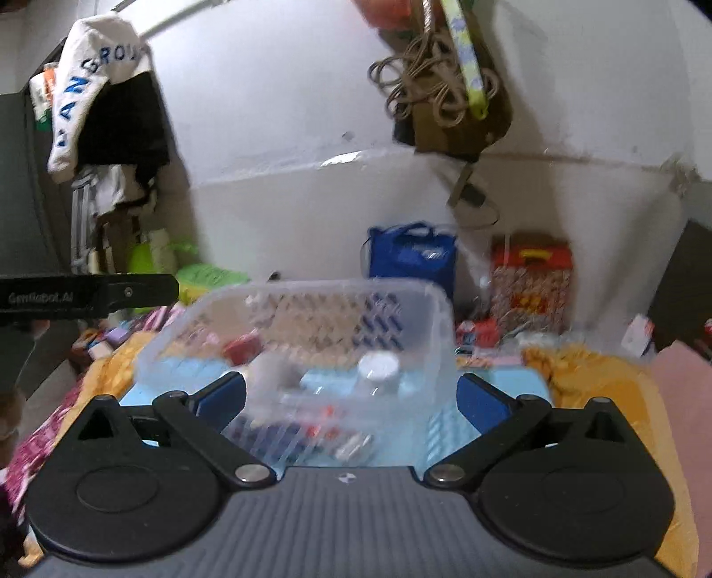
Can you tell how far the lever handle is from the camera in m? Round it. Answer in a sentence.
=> There isn't a lever handle in this view.
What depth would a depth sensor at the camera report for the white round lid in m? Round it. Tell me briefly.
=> Estimated at 0.30 metres.
